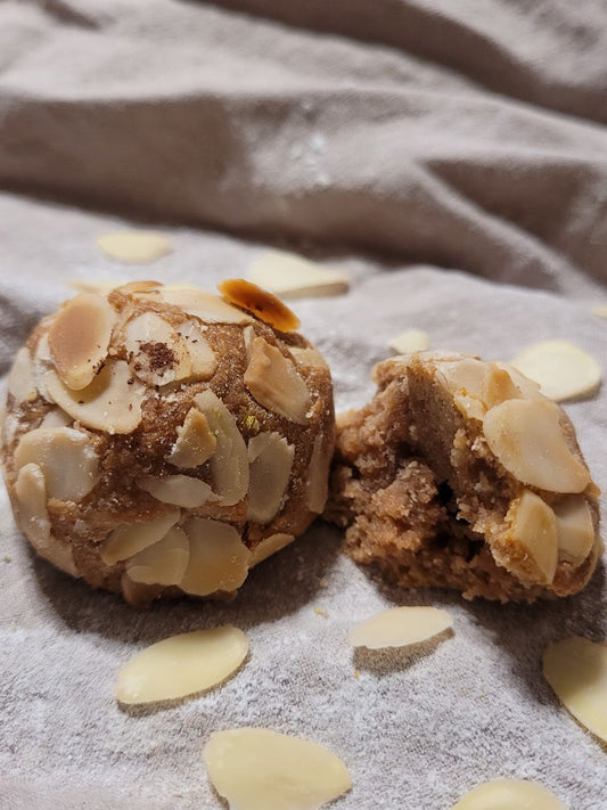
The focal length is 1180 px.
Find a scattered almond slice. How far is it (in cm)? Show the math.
Pixel: (182, 665)
Edge pixels: (116, 690), (247, 640)
Apparent size = sqrt((247 - 116)**2 + (690 - 640)**2) = 140 px
Real size ~ 1.8 cm
Depth = focal length * real size / apparent size = 1180 * 1.8 / 140 = 15.2 cm
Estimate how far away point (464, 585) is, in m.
0.160
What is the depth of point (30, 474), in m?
0.152
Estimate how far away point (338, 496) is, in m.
0.170
